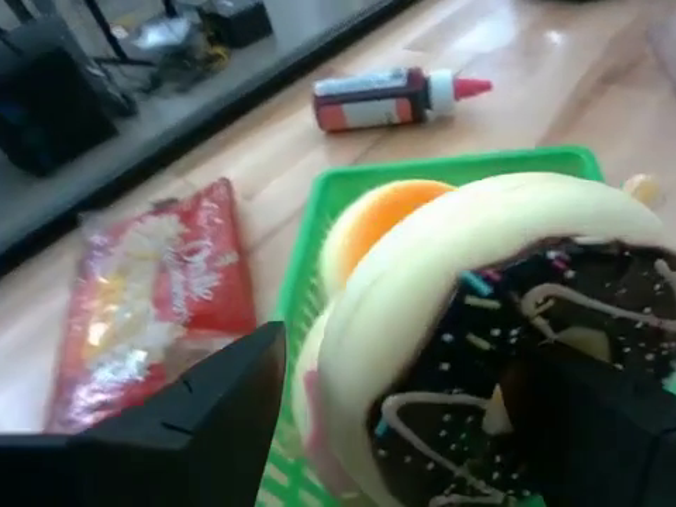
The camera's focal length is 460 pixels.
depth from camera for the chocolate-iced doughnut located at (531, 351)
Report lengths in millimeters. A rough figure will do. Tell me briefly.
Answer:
The z-distance from the camera to the chocolate-iced doughnut located at (531, 351) is 87 mm.
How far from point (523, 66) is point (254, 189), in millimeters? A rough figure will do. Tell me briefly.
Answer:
In the real scene, point (254, 189) and point (523, 66) are separated by 220 mm, point to point.
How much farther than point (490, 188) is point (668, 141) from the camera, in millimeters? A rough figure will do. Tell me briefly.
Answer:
Subtracting the depth of point (490, 188) from that of point (668, 141) gives 155 mm.
